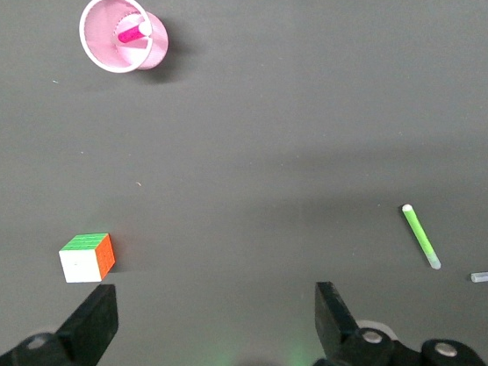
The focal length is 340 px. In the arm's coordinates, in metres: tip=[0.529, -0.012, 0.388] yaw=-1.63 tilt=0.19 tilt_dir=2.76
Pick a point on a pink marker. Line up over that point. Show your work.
Pink marker: at (132, 32)
Going straight down, the gripper lands at: (246, 150)
Gap right in the image ≈ -0.141 m
Gap up in the image ≈ 0.172 m
Image right, in the arm's axes = (cos(yaw), sin(yaw)) = (cos(-1.63), sin(-1.63)) = (-0.059, -0.998)
Image up, in the arm's axes = (-sin(yaw), cos(yaw)) = (0.998, -0.059)
Move = gap right · image right + gap up · image up = -0.141 · (-0.059, -0.998) + 0.172 · (0.998, -0.059) = (0.180, 0.131) m
Goal = tip + move = (0.529, -0.012) + (0.180, 0.131) = (0.709, 0.119) m
Length of the move = √(0.180² + 0.131²) = 0.223 m
Lined up before moving (within 0.02 m)? 0.223 ≥ 0.02, so no
